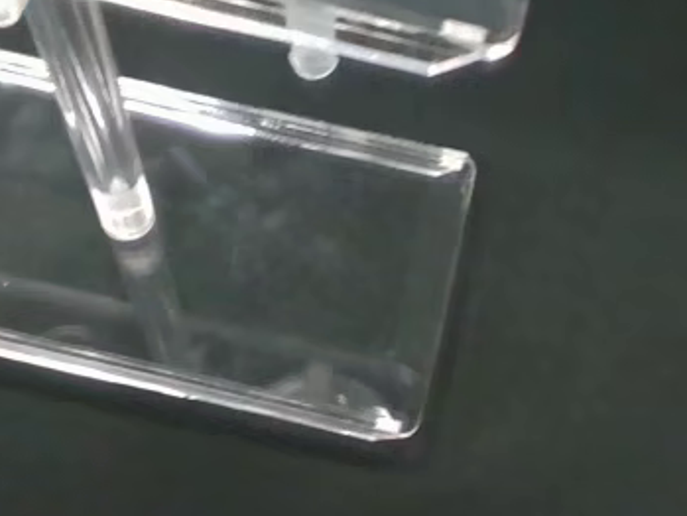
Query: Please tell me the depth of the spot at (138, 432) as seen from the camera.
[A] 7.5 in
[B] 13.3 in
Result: [B]
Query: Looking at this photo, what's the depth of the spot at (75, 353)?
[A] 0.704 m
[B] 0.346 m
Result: [B]
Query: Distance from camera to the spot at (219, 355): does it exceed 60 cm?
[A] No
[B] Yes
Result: [A]
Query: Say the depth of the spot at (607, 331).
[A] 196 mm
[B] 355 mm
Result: [B]
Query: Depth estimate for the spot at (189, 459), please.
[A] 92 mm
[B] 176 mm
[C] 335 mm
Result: [C]
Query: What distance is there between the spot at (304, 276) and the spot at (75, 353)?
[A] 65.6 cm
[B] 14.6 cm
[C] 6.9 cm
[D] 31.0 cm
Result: [C]
